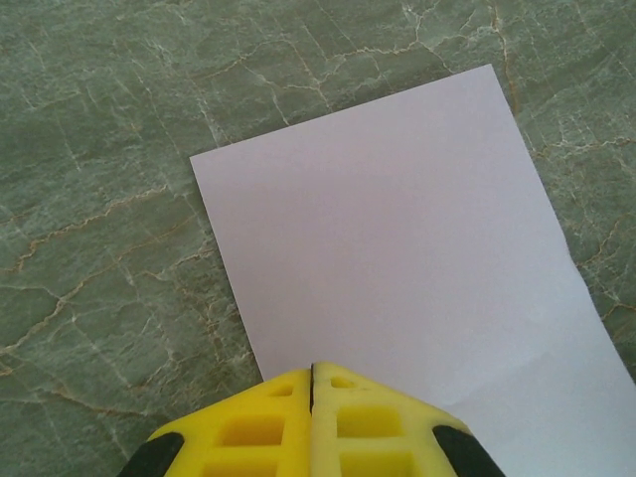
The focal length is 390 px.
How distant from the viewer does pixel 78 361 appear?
0.099 m

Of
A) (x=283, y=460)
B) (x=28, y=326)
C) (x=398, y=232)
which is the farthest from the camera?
(x=398, y=232)

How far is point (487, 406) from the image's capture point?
122 millimetres

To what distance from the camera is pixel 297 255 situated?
114 mm

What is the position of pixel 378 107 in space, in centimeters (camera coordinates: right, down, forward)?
(2.1, -4.2, 12.5)

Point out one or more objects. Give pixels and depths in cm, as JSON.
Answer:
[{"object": "paper", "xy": [397, 229], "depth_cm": 12.2}]

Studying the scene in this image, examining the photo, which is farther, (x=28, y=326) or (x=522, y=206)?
(x=522, y=206)

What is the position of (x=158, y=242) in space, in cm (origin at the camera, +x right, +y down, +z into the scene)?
(-4.2, 0.1, 10.6)

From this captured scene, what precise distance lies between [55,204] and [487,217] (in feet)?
0.422

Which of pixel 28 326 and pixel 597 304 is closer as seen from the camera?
pixel 28 326

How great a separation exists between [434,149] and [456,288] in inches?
1.80

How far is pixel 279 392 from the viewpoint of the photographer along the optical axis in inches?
3.04

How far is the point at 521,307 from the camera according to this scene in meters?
0.128

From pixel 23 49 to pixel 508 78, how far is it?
15.1cm

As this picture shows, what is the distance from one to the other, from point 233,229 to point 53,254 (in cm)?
4.6

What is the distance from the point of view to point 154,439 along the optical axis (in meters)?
0.061

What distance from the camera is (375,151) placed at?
12.3 cm

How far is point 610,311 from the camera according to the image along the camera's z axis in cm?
13.6
